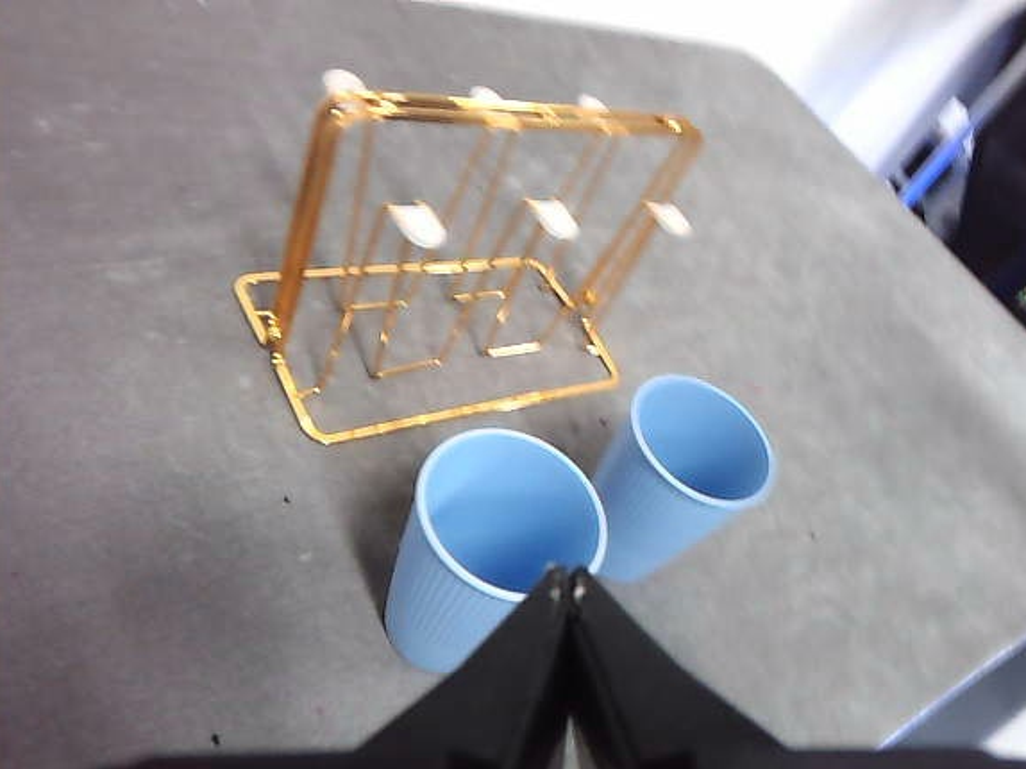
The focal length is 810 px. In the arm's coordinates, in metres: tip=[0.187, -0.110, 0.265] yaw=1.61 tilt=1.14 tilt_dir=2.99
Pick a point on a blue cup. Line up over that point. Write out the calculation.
Blue cup: pixel (690, 460)
Where the gripper would land: below the image
Offset right in the image ≈ 0.157 m
Offset up in the image ≈ 0.234 m
Image right, in the arm's axes = (cos(yaw), sin(yaw)) = (cos(1.61), sin(1.61)) = (-0.039, 0.999)
Image up, in the arm's axes = (-sin(yaw), cos(yaw)) = (-0.999, -0.039)
Move = offset right * image right + offset up * image up = 0.157 * (-0.039, 0.999) + 0.234 * (-0.999, -0.039) = (-0.240, 0.148) m
Target = tip + move = (0.187, -0.110) + (-0.240, 0.148) = (-0.053, 0.038) m
Length of the move = sqrt((-0.240)^2 + 0.148^2) = 0.282 m
Lined up already (within 0.02 m)? 0.282 >= 0.02, so no
